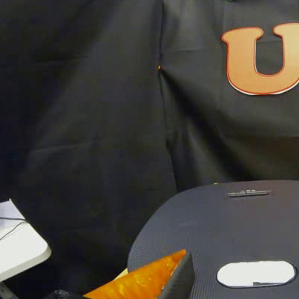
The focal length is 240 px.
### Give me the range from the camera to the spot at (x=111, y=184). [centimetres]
~91.1 centimetres.

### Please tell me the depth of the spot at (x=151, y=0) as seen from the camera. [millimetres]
~870 millimetres.

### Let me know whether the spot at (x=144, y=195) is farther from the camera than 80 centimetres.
Yes.

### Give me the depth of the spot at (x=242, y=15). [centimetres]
~69.7 centimetres.

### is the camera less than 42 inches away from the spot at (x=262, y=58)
Yes.

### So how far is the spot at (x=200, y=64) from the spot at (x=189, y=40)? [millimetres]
~145 millimetres.

